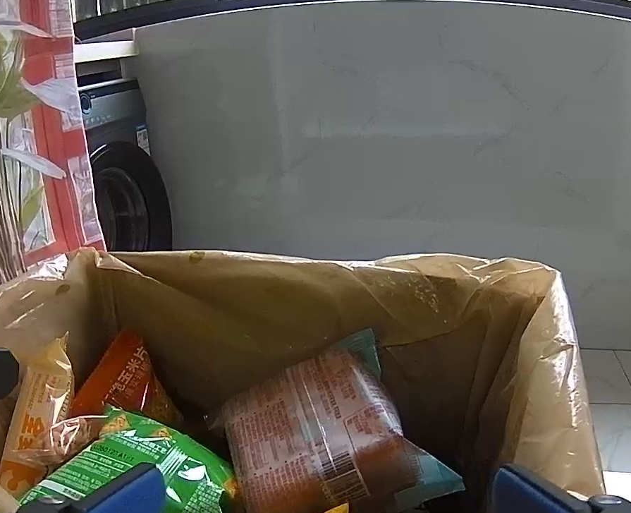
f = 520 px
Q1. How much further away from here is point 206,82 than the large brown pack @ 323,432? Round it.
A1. ~1.2 m.

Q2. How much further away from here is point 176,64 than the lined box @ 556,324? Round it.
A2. ~1.2 m.

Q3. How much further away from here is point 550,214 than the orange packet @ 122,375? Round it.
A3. ~1.0 m.

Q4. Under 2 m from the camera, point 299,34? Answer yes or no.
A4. Yes.

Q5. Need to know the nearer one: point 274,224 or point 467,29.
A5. Point 467,29.

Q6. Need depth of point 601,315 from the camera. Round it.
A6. ~1.4 m.

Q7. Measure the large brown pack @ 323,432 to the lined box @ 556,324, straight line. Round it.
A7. ~0.1 m.

